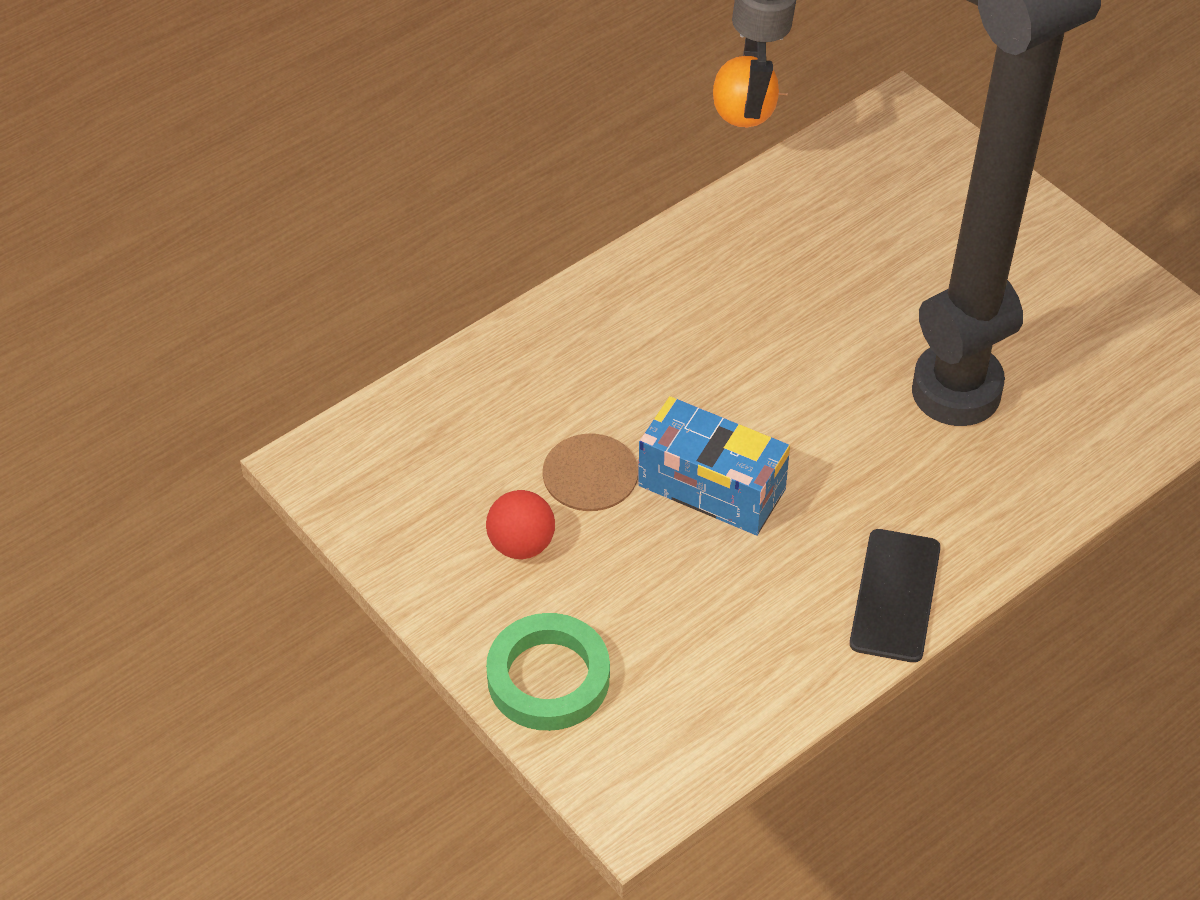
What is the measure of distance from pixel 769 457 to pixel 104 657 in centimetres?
136.1

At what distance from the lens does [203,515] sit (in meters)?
3.314

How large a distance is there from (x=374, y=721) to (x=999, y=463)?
1.172m

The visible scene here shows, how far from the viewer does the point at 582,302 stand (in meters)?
2.371

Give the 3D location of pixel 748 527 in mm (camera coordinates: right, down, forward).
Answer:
(145, 76, 2175)

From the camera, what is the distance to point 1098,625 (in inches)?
125.45

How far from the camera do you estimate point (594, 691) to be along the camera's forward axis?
2.040 m

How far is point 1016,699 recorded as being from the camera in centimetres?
311.0

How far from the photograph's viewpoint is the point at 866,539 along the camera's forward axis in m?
2.176

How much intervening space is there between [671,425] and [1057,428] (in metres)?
0.405

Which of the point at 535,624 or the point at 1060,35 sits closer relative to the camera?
the point at 1060,35

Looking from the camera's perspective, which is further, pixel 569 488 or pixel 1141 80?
pixel 1141 80

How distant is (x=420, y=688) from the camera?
10.249ft

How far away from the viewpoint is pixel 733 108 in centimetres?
236.4

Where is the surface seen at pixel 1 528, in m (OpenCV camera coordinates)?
(-0.886, 0.116, 3.300)

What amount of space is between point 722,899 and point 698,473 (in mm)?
958

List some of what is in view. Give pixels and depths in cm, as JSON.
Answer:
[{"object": "ball", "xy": [520, 524], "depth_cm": 211.3}, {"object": "box", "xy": [713, 465], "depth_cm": 214.1}]

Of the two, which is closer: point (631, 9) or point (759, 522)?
point (759, 522)
